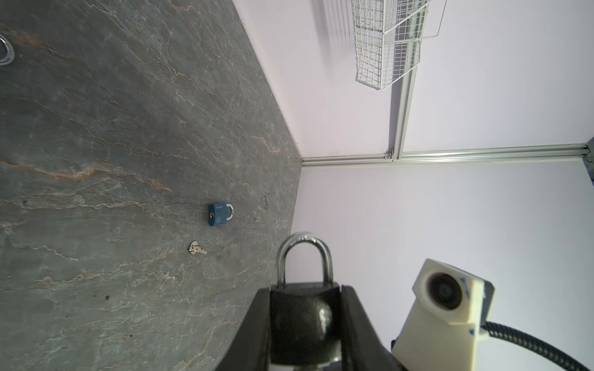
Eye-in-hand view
1. So how far away from us is the grey stone-look counter at column 96, row 161 in this picture (cm)?
22.5
2. Report the point-to-point distance between the spot at column 519, row 265 and the grey stone-look counter at column 96, row 161. (in cm)
97.6
3. Depth estimate for the spot at column 269, row 12, please. (in cm)
49.7
